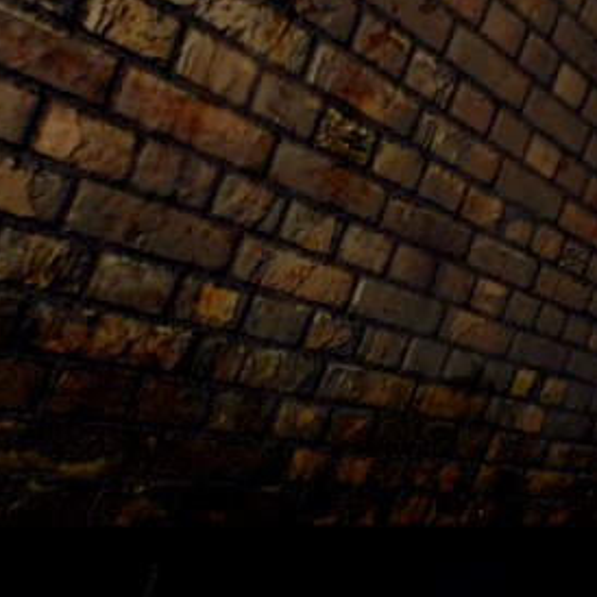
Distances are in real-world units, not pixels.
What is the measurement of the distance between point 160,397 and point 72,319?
0.74 feet

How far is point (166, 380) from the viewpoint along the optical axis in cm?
122

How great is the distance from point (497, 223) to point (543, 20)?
1.57 feet

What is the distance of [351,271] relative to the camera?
141cm

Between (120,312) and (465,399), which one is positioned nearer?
(120,312)

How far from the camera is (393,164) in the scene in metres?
1.39

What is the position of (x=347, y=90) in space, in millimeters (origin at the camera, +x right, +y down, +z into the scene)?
(91, -387, 1255)

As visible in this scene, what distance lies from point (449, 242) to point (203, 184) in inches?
26.2

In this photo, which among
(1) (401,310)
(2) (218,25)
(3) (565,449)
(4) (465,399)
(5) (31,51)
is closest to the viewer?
(5) (31,51)

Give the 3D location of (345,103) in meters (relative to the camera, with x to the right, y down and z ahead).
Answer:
(0.09, -0.36, 1.26)

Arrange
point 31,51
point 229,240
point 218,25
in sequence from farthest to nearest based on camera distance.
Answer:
point 229,240
point 218,25
point 31,51

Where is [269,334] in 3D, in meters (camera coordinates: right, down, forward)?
(-0.06, 0.06, 1.33)

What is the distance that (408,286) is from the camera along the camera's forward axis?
1530mm

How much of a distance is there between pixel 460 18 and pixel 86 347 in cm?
97

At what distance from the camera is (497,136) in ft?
5.13

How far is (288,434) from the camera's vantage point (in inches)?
56.8

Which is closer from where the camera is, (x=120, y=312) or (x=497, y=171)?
(x=120, y=312)

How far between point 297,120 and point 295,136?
3 cm

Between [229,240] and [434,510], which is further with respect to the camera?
[434,510]

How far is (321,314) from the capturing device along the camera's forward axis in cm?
139

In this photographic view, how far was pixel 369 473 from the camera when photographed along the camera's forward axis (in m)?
1.64

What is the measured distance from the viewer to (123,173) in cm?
104

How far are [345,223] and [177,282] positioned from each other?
1.21ft
